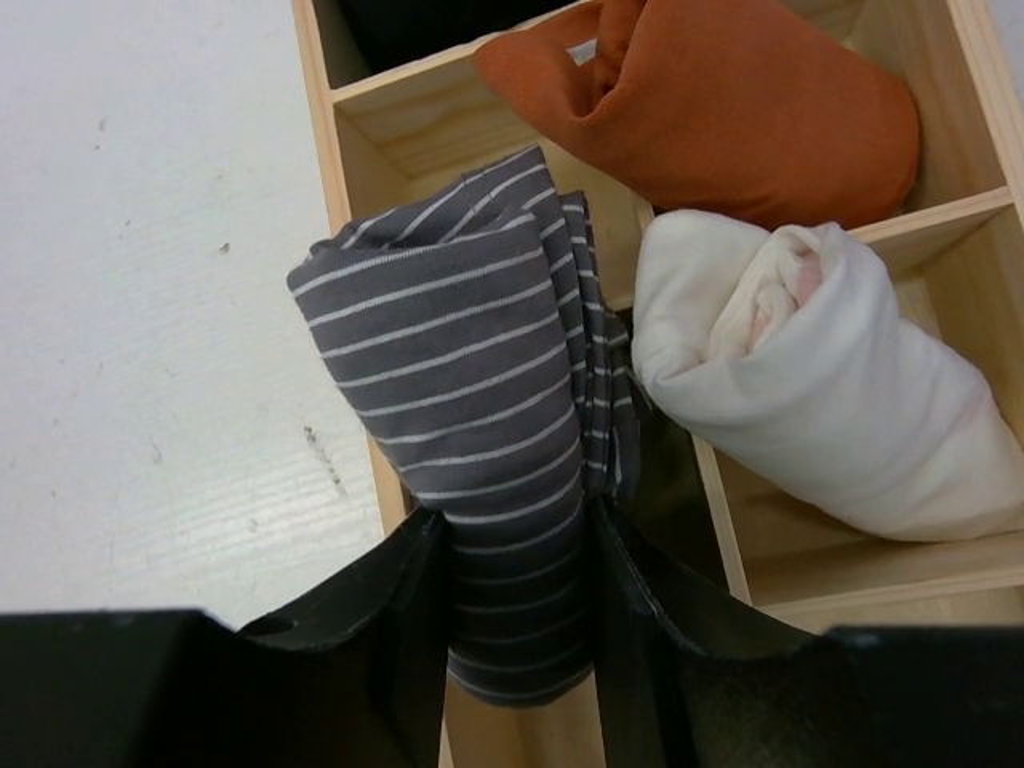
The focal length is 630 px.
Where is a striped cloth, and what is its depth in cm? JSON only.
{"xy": [468, 336], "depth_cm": 10.2}
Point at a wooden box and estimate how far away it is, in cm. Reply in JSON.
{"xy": [400, 132], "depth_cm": 18.3}
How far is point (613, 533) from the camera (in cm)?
10.7
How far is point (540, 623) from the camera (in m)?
0.12
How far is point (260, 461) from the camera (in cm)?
22.8
